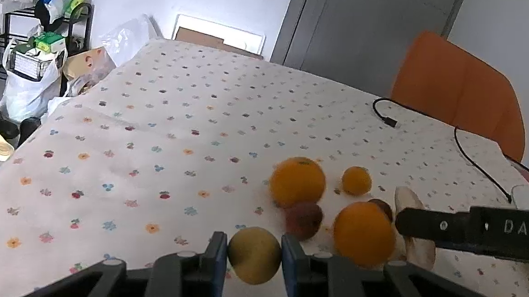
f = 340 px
For the large orange at (365, 234) to be centred across the width of the image, it must move to the left.
The depth of the small yellow-green fruit at (255, 255) relative to the dark red fruit at (304, 218), from the camera's perspective: closer.
the small yellow-green fruit at (255, 255) is the destination; in depth from the camera, the large orange at (365, 234) goes closer
Moving the large orange at (365, 234) over to the small yellow-green fruit at (255, 255) requires a horizontal shift in the frame to the left.
